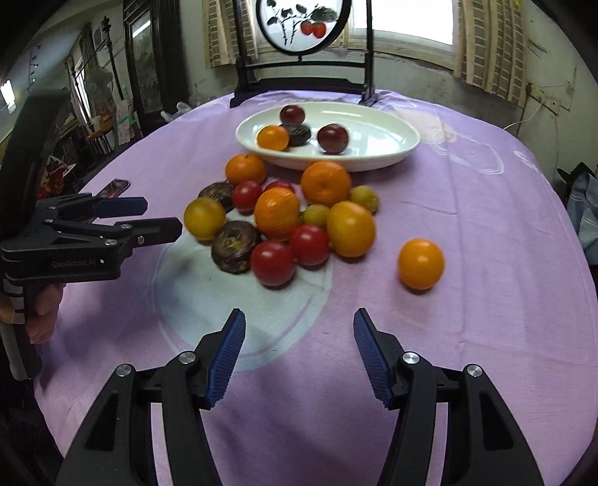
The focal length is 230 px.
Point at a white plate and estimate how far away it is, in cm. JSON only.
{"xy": [381, 139], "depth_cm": 29.7}
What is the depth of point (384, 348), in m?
0.082
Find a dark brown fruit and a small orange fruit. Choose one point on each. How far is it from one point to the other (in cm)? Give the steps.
Dark brown fruit: at (233, 243), depth: about 16.8 cm
Small orange fruit: at (324, 181), depth: about 18.8 cm
Gap across the image: about 8.9 cm
Depth gap = 18.8 - 16.8 = 2.0 cm
Distance = sqrt(gap across the image^2 + depth gap^2) = sqrt(8.9^2 + 2.0^2) = 9.1 cm
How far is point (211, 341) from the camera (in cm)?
8.5
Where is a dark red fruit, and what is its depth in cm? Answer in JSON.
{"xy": [333, 137], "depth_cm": 24.1}
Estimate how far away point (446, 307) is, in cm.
14.0
